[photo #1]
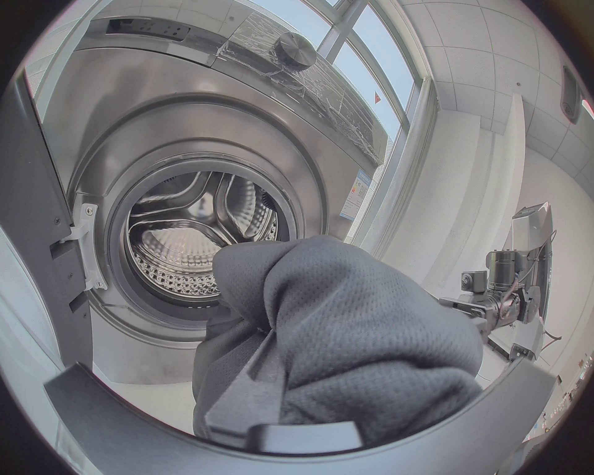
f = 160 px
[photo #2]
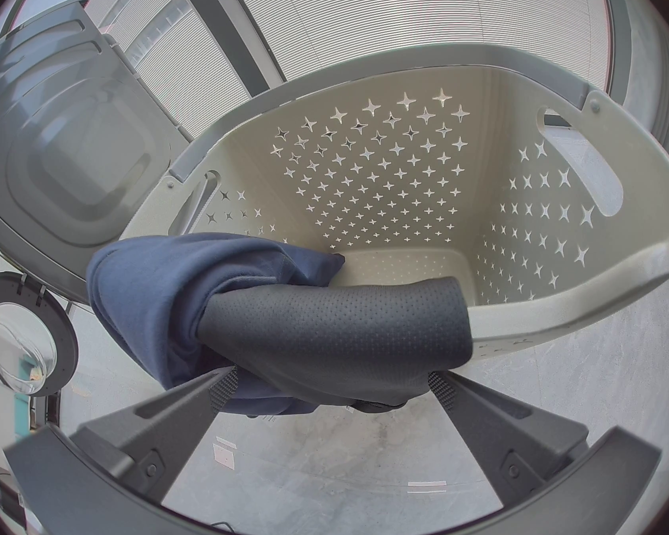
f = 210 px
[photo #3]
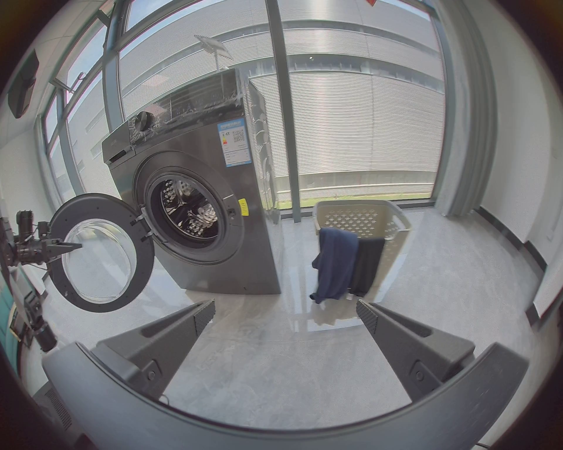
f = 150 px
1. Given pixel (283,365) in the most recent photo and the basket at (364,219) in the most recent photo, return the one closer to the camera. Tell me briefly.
Going with pixel (283,365) in the most recent photo.
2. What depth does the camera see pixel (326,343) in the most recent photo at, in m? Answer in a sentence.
I'd say 0.480 m.
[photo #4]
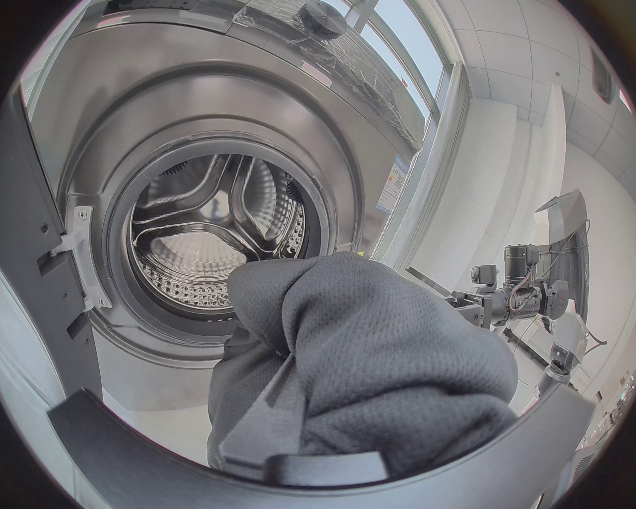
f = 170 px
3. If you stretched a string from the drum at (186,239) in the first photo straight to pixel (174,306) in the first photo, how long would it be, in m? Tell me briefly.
0.257 m or so.
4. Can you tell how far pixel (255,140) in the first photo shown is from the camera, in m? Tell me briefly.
0.191 m or so.
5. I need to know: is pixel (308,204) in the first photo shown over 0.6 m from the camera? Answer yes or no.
no
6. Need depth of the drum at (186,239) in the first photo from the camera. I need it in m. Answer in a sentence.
The camera is 0.454 m from the drum at (186,239) in the first photo.
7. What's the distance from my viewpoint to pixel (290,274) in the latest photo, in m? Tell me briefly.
Roughly 0.099 m.
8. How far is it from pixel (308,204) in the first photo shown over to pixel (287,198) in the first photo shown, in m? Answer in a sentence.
They're about 0.049 m apart.
